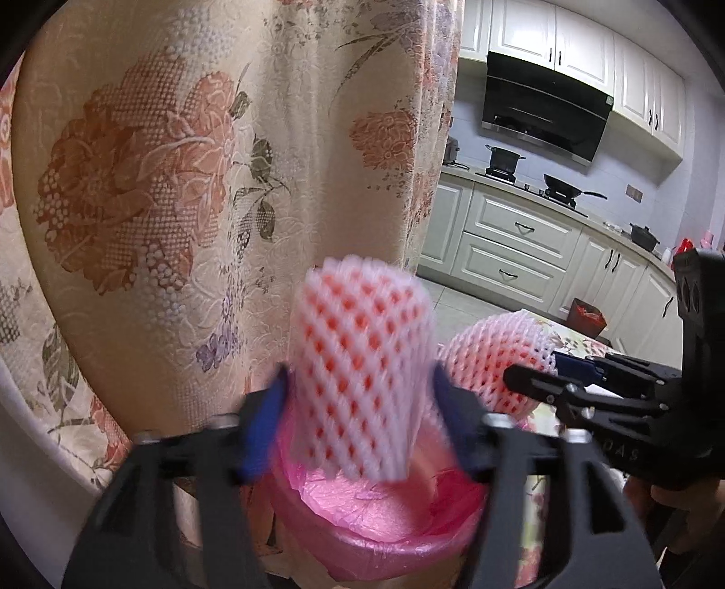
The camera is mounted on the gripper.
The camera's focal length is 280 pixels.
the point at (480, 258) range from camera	164.2 cm
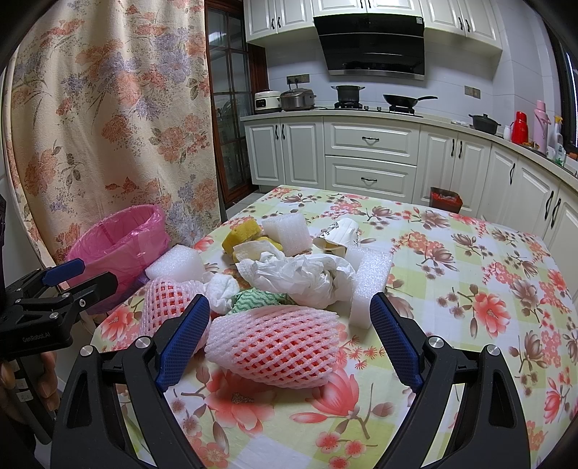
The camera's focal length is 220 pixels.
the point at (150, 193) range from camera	48.9 cm
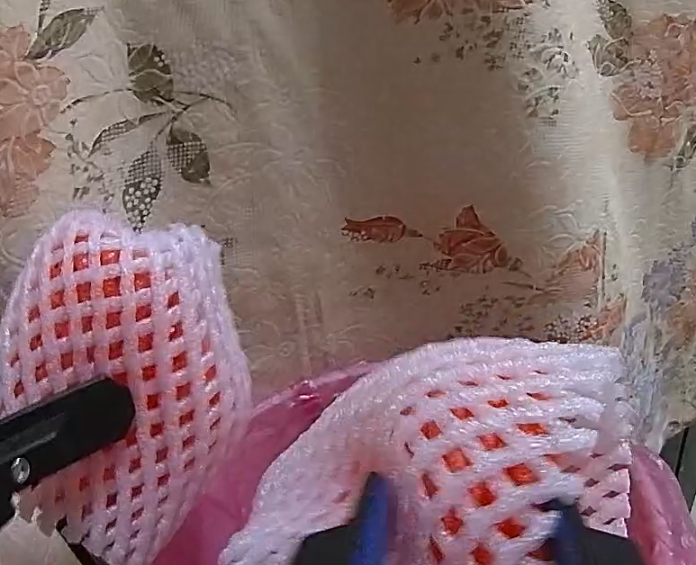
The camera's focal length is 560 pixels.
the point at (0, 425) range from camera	11.3 cm
